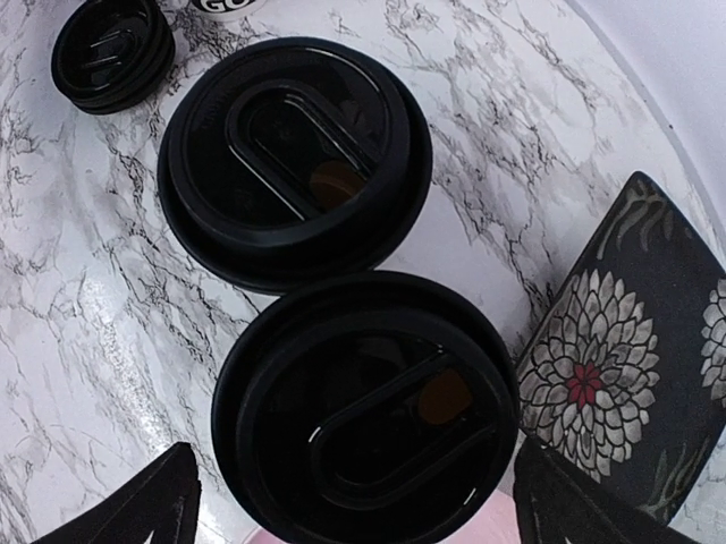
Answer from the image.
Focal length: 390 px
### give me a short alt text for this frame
Wrist camera view of black drink lids on a marble-patterned table beside a dark floral panel.

### Is point <144, 526> or is the dark flowered tray at <635, 340> the farther one from the camera? Answer in JSON.
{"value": "dark flowered tray at <635, 340>"}

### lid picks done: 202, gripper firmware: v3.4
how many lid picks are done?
202 picks

### Looking at this photo, what's the depth of point <186, 459>? (Unit: inches) A rough figure will do. Answer in JSON.
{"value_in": 3}

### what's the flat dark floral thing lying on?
It's lying on the white marble-patterned tabletop.

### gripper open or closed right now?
It's open, with the two black fingers spread wide apart at the bottom corners.

